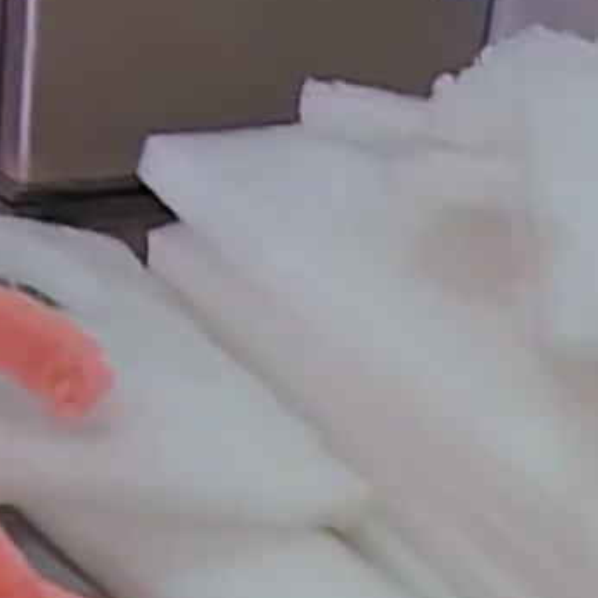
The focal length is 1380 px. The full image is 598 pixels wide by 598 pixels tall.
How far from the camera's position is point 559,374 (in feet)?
1.82

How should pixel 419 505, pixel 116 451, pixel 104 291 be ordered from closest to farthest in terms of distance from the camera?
pixel 116 451, pixel 419 505, pixel 104 291

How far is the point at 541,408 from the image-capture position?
55.5cm

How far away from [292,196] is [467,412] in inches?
5.70

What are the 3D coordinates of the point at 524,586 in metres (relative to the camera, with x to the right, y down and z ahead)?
(0.086, 0.110, 0.537)

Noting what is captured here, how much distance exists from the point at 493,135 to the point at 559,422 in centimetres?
14.0

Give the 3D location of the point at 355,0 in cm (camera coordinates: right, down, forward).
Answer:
(4.7, -24.8, 113.4)

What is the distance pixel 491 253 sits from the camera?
58.5cm

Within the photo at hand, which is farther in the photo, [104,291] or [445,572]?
[104,291]

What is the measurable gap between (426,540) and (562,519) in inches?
2.25

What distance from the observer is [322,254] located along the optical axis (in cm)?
64.6

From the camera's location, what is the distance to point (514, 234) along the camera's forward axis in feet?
1.89

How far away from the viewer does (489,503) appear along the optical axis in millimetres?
556

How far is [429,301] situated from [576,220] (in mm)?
81

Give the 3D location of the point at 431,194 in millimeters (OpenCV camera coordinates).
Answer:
(59, -46, 610)

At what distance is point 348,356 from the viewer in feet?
2.06

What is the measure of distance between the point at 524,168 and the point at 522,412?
10.2 centimetres

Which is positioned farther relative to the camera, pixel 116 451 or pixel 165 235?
pixel 165 235

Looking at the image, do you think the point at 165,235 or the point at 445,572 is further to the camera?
the point at 165,235

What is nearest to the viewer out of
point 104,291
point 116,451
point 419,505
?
point 116,451

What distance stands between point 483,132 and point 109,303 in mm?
190

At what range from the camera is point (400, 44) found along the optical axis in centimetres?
120.5

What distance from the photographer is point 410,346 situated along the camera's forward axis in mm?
609
